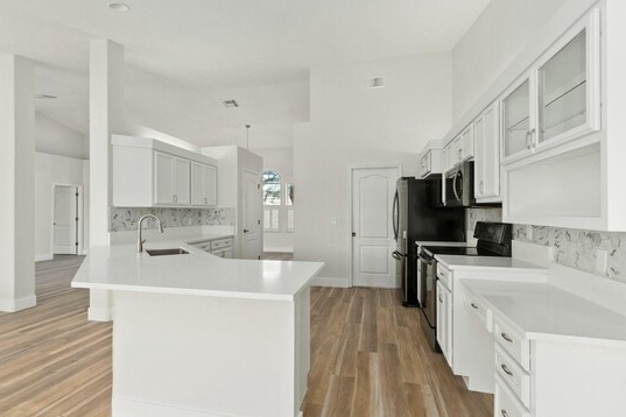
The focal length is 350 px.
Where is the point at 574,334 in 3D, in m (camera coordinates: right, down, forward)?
(1.00, 0.49, 1.40)

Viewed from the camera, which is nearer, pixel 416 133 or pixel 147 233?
pixel 147 233

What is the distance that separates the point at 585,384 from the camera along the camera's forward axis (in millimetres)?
1395

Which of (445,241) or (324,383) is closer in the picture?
(324,383)

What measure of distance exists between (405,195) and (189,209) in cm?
356

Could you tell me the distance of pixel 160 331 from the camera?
2.00 metres

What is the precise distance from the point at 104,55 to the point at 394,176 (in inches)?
175

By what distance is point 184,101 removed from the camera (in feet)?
23.3

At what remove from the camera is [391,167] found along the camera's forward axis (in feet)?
19.0

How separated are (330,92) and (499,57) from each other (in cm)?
275

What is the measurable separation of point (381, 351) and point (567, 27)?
2.75m

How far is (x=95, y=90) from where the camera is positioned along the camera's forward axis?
4184mm

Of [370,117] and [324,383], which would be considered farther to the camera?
[370,117]

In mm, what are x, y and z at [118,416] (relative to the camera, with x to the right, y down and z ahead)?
(-1180, 1259, 2040)

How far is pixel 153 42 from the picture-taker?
173 inches

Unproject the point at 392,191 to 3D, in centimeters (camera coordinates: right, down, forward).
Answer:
(128, -28, 578)

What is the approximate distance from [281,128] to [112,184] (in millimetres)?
5469

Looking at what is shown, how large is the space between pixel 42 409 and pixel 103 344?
118 cm

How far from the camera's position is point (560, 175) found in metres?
2.29

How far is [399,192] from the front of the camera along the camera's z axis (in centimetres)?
495

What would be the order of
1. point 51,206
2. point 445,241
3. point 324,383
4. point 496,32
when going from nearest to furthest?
point 324,383
point 496,32
point 445,241
point 51,206

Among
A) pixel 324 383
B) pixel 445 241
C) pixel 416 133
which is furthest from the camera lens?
pixel 416 133

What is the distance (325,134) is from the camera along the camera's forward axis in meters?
5.96
